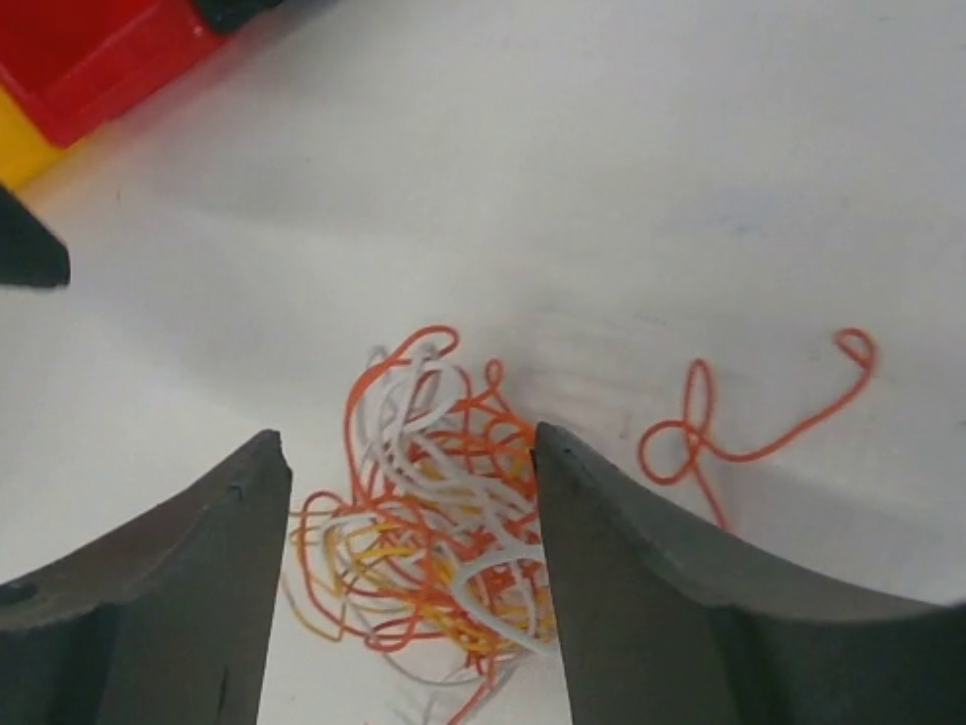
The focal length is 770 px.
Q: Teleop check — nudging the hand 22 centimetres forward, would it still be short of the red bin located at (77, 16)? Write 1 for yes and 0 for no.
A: 1
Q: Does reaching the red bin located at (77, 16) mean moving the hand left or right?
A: left
